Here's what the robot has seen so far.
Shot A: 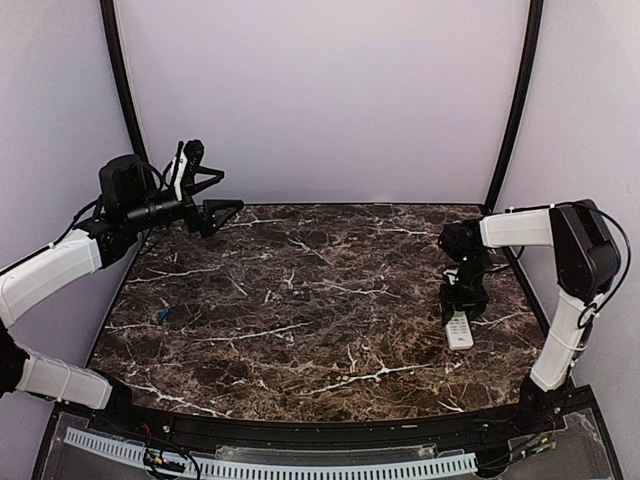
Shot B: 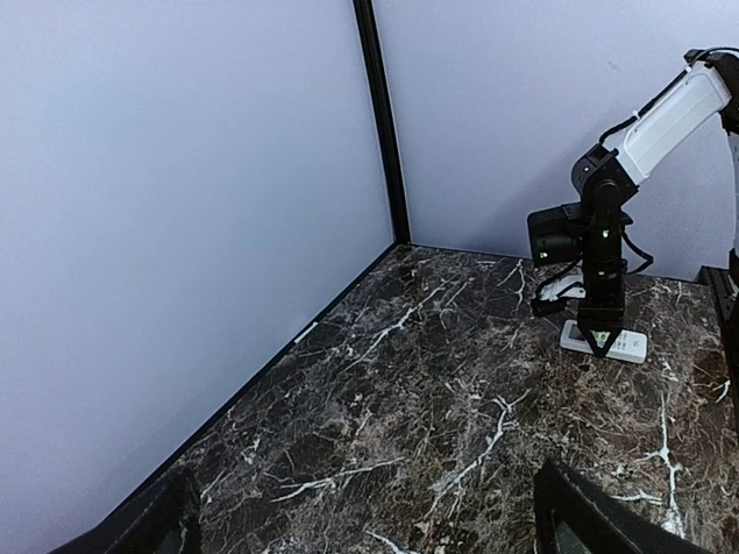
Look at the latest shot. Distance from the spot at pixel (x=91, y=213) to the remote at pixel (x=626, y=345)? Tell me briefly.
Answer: roughly 74.1 cm
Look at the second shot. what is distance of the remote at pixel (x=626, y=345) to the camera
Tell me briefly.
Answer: Maybe 50.5 cm.
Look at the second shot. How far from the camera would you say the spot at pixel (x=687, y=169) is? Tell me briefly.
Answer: It's about 57.7 cm away.
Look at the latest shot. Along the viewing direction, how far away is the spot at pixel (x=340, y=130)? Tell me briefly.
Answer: I'd say 77.1 cm.
